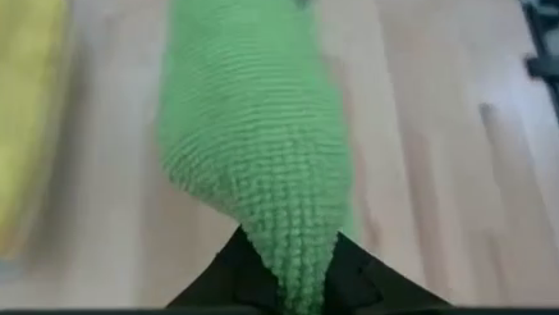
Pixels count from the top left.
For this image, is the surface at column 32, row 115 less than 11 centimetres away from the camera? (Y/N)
N
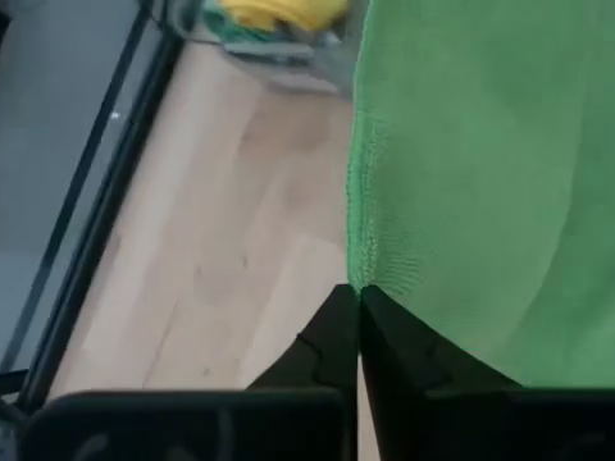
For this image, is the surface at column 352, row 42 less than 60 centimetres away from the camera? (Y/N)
Y
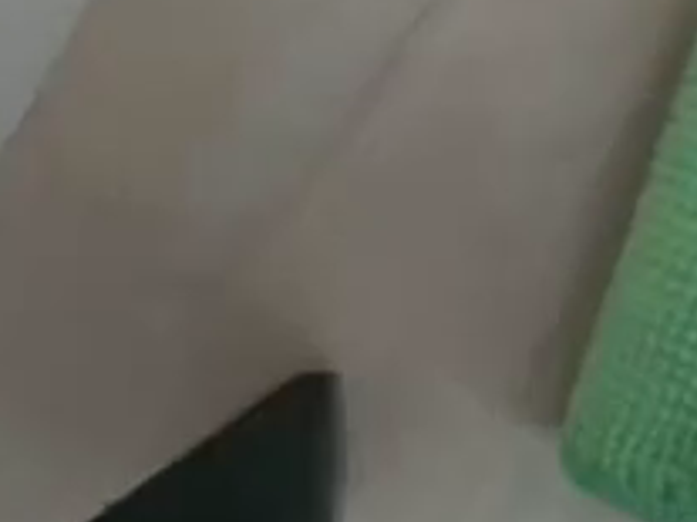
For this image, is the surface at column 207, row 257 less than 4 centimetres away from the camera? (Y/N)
N
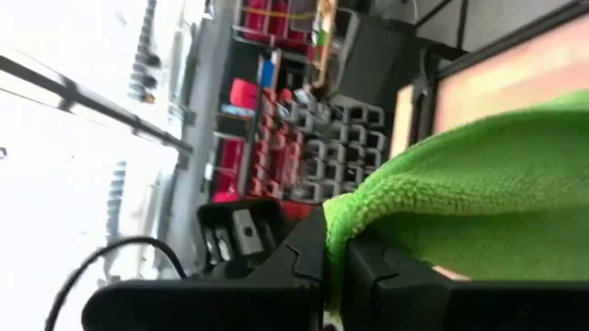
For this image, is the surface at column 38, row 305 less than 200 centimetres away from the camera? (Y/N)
N
